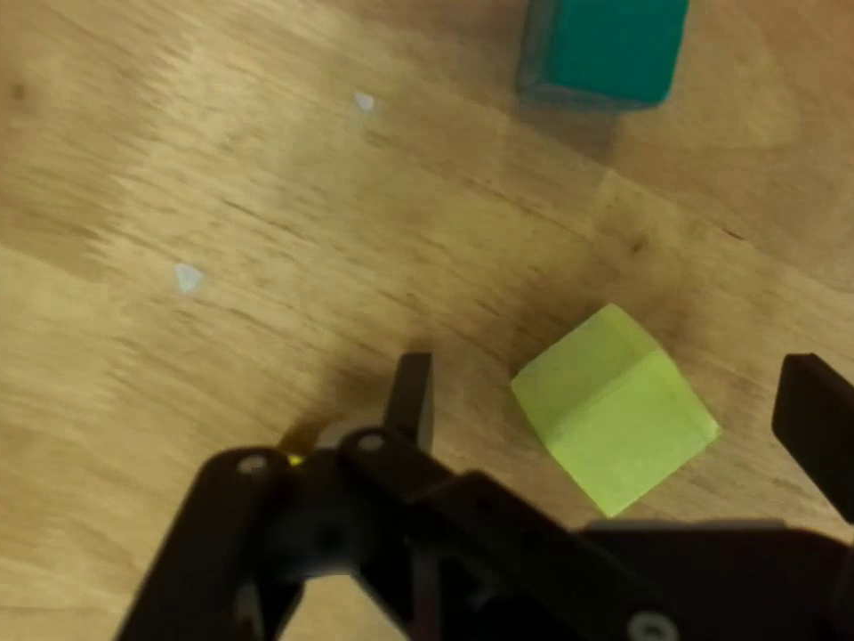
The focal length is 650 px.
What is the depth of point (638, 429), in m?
0.144
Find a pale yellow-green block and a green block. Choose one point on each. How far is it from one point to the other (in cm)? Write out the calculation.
Pale yellow-green block: pixel (625, 422), depth ≈ 14.3 cm
Green block: pixel (616, 48), depth ≈ 11.9 cm
Gap in the image plane ≈ 7.2 cm
Depth gap = 14.3 - 11.9 = 2.4 cm
Total distance = √(gap in the image plane² + depth gap²) = √(7.2² + 2.4²) = 7.6 cm
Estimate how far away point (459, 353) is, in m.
0.167
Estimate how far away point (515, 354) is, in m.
0.169
